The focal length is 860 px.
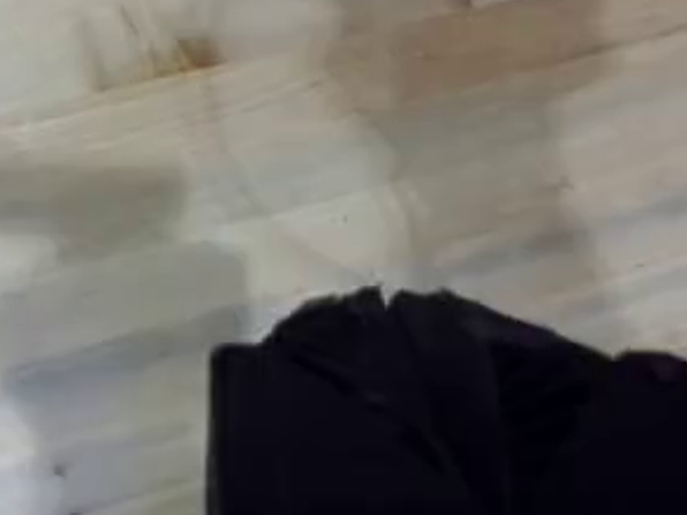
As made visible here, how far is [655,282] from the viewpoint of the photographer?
1.957ft

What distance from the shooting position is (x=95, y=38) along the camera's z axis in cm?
46.4

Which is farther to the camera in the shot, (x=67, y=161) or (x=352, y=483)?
(x=67, y=161)

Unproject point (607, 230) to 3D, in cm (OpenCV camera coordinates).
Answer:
(16.3, -1.7, 58.3)

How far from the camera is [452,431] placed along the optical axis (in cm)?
15.6

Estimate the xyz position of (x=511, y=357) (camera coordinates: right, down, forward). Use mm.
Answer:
(32, 20, 177)

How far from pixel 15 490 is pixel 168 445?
0.292ft

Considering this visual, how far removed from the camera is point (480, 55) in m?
0.549

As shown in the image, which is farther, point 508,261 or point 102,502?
point 508,261

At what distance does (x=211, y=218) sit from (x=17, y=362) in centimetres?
13.6

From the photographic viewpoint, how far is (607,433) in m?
0.156

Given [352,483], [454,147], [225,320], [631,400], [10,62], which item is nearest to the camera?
[352,483]

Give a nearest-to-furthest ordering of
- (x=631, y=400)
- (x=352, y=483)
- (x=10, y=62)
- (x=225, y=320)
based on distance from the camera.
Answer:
(x=352, y=483), (x=631, y=400), (x=10, y=62), (x=225, y=320)

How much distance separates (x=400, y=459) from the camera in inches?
5.69

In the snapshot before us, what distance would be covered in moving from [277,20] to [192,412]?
23.3cm

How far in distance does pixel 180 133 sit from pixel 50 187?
8.0 centimetres

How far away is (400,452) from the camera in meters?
0.146

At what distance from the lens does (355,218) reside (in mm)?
522

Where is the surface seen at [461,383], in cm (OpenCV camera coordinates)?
(2.1, 2.4, 16.9)

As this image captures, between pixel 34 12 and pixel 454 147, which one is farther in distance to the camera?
pixel 454 147

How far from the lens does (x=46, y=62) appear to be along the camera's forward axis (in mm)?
454

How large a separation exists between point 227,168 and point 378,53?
116 millimetres

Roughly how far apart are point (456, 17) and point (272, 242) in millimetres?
179
